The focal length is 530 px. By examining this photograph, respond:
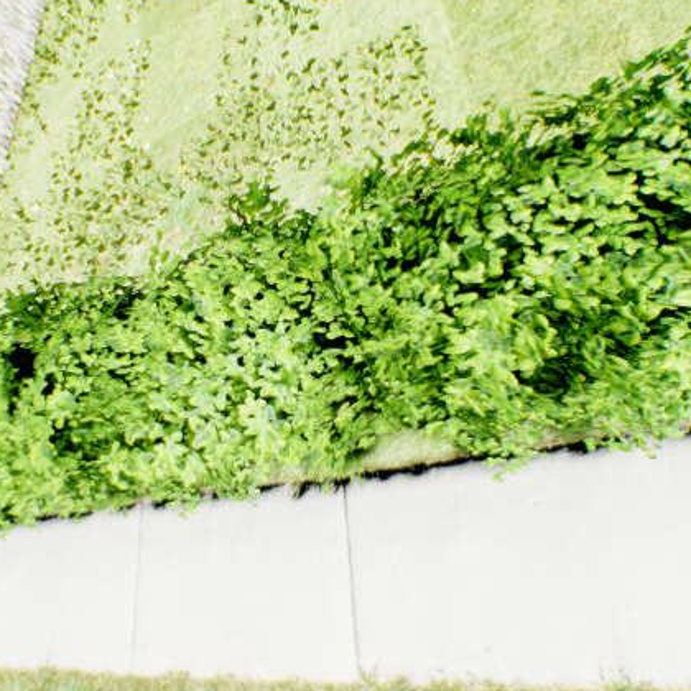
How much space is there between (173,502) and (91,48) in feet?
24.6

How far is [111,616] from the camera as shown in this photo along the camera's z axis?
3953 millimetres

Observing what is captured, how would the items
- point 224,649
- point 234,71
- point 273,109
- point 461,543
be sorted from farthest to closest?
point 234,71
point 273,109
point 224,649
point 461,543

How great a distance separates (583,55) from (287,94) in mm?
2705

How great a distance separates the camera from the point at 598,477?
3115 millimetres

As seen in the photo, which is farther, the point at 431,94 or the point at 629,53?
the point at 431,94

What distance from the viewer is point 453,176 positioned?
2304 millimetres

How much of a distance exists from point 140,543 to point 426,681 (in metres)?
2.33

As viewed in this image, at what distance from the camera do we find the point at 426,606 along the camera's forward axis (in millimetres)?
3198

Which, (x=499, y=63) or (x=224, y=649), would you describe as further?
(x=499, y=63)

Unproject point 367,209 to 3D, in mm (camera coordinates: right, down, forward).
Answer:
(95, -679, 2620)

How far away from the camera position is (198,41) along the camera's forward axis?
6.50 meters

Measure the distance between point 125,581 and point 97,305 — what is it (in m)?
2.32

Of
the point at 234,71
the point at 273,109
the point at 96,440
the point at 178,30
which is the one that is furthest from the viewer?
the point at 178,30

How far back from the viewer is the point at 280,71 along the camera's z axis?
555cm

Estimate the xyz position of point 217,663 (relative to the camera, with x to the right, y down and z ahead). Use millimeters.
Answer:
(-873, 2124, 3524)

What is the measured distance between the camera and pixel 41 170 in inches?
275

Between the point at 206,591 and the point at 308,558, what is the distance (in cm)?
84

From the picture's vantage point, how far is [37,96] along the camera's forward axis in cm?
790

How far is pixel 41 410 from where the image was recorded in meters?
2.77

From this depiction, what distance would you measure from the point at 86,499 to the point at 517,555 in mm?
2993

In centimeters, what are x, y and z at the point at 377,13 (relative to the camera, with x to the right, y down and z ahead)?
(30, -338, 531)

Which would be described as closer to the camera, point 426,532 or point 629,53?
point 426,532
